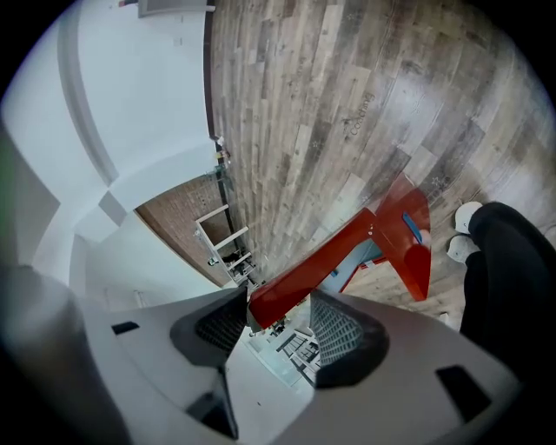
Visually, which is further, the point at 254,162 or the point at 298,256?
the point at 298,256

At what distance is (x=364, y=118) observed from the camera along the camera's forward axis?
1.337ft

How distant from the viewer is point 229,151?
1.415 metres

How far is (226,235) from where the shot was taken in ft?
10.494

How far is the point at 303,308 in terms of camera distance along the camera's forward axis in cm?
238.5

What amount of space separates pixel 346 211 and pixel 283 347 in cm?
639.2

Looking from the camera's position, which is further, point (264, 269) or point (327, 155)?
point (264, 269)

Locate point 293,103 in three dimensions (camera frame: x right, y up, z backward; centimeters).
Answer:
(9.3, 70.2, -59.3)

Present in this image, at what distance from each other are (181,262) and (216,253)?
1242 mm

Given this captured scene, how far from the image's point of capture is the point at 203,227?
2.480 metres

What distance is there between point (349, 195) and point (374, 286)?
0.730 meters

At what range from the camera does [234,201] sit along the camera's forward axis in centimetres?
215.1

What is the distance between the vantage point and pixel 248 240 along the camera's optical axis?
8.716 ft

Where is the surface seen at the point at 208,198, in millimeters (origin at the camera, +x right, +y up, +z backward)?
(-1209, 484, -2136)

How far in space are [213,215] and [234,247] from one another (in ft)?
5.367

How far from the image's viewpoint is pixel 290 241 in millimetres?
1431

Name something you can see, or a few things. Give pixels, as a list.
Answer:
- red box lid [340,253]

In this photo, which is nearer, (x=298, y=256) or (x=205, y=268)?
(x=298, y=256)
